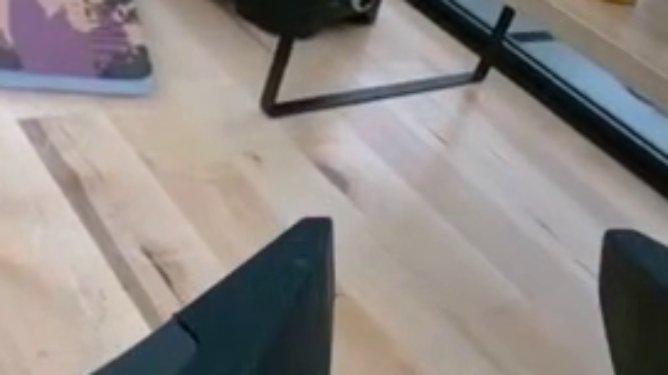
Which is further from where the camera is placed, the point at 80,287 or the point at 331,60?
the point at 331,60

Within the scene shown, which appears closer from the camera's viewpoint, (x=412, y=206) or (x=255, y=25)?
(x=412, y=206)

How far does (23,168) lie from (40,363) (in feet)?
0.365

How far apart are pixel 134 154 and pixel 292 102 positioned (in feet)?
0.367

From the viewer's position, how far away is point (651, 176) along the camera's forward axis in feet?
1.747

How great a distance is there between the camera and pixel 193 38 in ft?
1.686

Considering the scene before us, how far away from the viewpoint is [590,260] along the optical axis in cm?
44.0

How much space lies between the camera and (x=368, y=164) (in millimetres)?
456

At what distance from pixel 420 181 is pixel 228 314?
0.381m

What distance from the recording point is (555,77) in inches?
23.01

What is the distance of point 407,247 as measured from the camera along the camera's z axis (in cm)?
40.2

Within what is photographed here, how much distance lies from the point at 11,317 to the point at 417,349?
0.529ft

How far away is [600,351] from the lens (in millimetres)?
379

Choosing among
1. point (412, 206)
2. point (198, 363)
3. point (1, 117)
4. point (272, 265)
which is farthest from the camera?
point (412, 206)

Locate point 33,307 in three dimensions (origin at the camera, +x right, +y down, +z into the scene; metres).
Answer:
(-0.112, 0.044, 0.313)

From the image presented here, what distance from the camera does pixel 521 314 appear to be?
1.267 ft

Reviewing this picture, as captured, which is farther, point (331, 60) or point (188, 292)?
point (331, 60)

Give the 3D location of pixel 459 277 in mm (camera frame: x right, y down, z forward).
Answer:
(63, 44, 396)

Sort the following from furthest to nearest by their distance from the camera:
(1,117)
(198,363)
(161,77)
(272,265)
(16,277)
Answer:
(161,77)
(1,117)
(16,277)
(272,265)
(198,363)

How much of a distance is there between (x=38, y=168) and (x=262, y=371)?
332 mm

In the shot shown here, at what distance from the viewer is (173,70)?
1.555 feet

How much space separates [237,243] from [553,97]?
309mm

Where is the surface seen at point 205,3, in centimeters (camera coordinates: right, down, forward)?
(-8.9, -12.9, 55.7)
